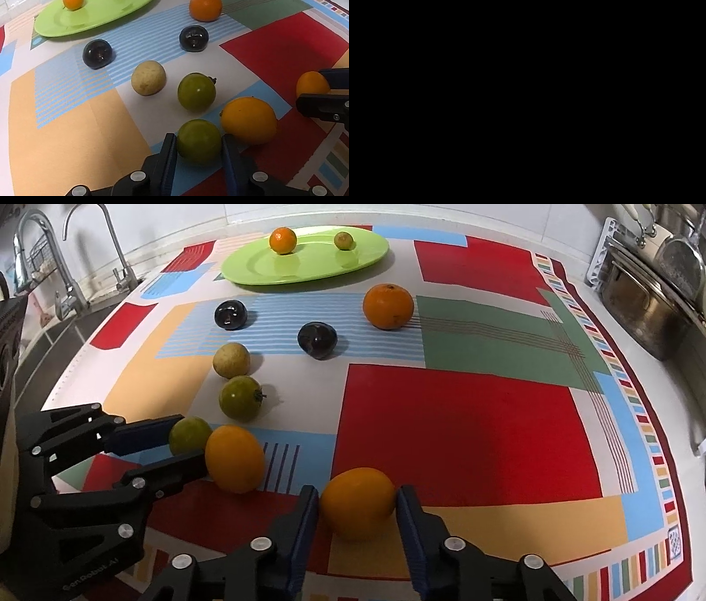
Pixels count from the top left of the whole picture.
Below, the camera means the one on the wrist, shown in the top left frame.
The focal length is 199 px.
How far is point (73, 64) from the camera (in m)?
0.184
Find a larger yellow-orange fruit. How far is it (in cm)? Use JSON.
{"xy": [249, 120], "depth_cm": 11.0}
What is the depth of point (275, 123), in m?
0.115
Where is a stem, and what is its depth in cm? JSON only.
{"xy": [213, 80], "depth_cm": 15.0}
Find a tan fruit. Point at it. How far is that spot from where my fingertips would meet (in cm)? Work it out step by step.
Where the fingertips would meet: pixel (198, 140), depth ≈ 13.1 cm
Tan fruit: pixel (149, 77), depth ≈ 14.6 cm
Ahead = object depth - fingertip depth = 14.6 - 13.1 = 1.5 cm
Right of the fingertips ≈ -3.7 cm
Down from the fingertips ≈ -4.3 cm
Total distance = √(ahead² + right² + down²) = √(1.5² + (-3.7)² + (-4.3)²) = 5.9 cm
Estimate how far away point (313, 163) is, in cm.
12.1
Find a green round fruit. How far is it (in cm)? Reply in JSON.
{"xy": [199, 144], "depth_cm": 10.6}
